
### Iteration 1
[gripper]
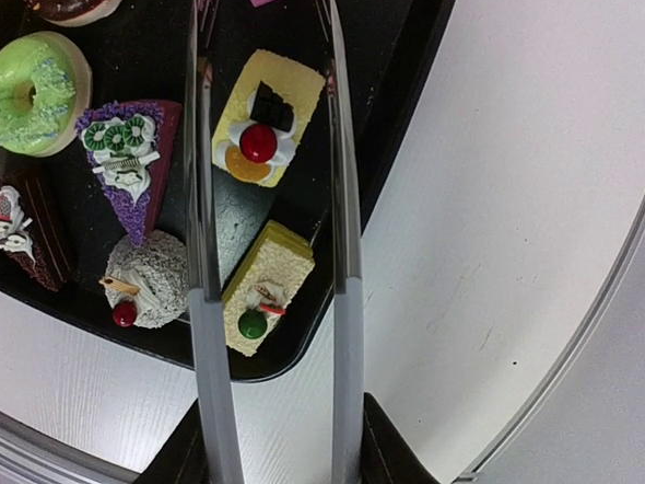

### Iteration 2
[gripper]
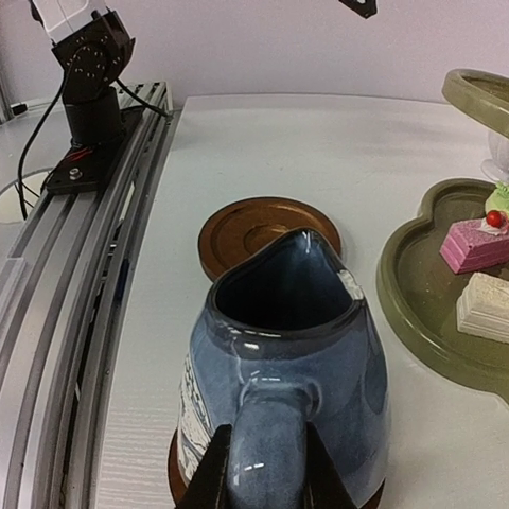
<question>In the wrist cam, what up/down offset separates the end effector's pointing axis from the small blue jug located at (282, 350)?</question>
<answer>I'd say 1.0 in up.</answer>
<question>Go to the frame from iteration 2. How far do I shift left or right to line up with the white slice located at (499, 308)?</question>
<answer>About 5.8 in right, I think.</answer>
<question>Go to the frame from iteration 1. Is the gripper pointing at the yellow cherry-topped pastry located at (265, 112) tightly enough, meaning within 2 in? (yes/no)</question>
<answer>No</answer>
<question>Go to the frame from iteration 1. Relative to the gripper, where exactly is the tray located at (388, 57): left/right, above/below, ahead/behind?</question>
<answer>2.2 in right, 3.4 in up and 5.4 in forward in the hand's frame.</answer>
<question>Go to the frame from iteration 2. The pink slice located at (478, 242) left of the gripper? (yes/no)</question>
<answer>No</answer>
